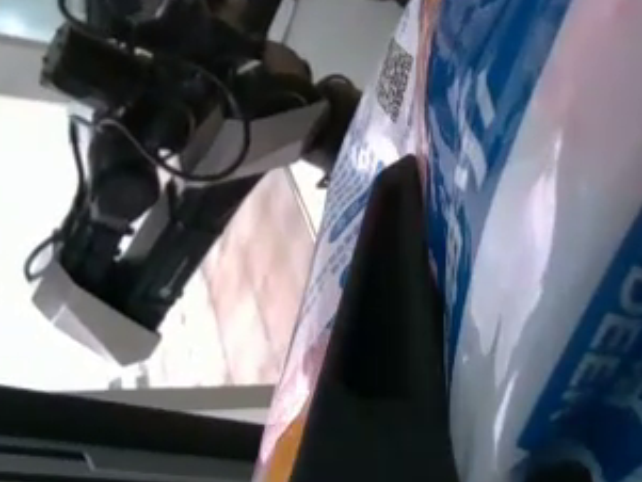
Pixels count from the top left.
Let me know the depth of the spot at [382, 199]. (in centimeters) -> That's 9.9 centimeters.
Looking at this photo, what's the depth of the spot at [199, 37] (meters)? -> I'd say 0.557 meters.
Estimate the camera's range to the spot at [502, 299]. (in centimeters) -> Roughly 6.8 centimeters.
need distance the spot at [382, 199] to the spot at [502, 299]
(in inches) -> Roughly 1.3 inches in a straight line.
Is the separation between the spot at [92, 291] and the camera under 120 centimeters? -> yes
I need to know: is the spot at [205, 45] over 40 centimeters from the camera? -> yes
